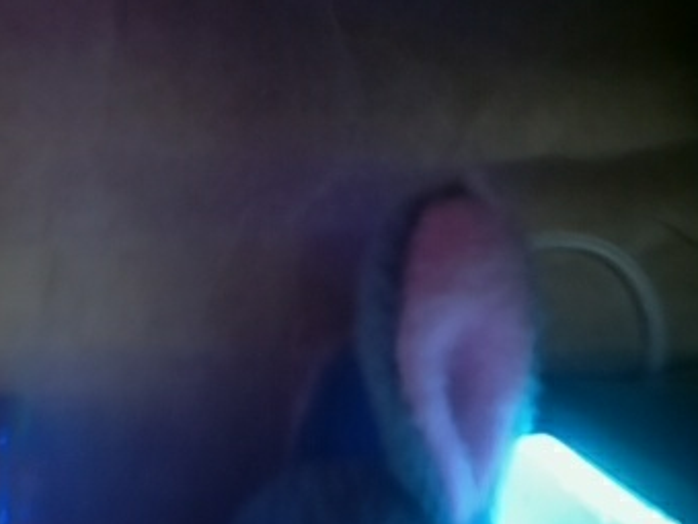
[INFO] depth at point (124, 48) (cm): 6.8
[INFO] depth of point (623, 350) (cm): 8.2
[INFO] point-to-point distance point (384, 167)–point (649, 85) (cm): 3.2
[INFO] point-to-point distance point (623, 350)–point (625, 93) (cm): 2.8
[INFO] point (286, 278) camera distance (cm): 7.3
